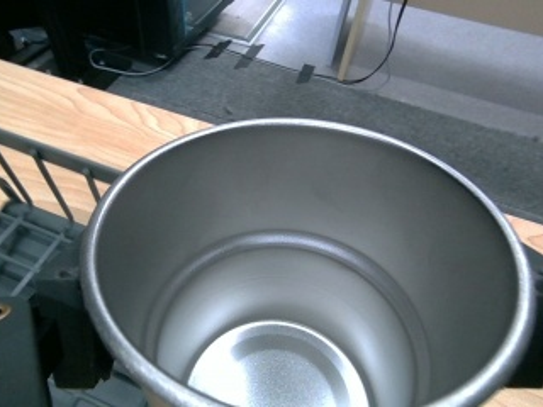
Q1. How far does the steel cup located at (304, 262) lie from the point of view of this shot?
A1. 102 mm

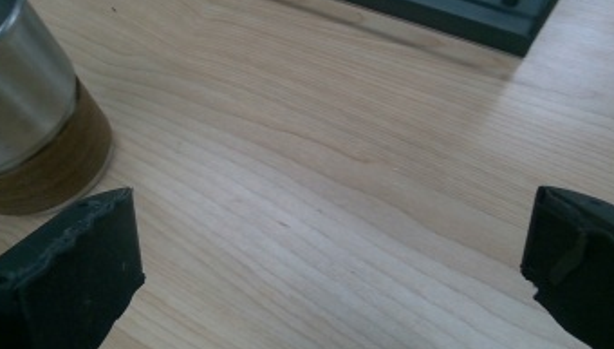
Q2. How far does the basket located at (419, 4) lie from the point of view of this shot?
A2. 224 mm

